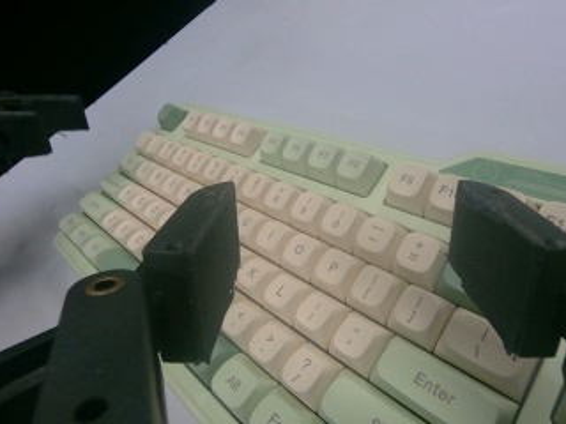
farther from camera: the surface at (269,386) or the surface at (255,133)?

the surface at (255,133)

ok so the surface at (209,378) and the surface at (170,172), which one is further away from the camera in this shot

the surface at (170,172)

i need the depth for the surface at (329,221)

16.4cm

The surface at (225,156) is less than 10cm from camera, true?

no

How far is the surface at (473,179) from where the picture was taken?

14.9cm

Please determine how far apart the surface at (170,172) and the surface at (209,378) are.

14.2cm

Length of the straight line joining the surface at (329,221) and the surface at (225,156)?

10.2cm

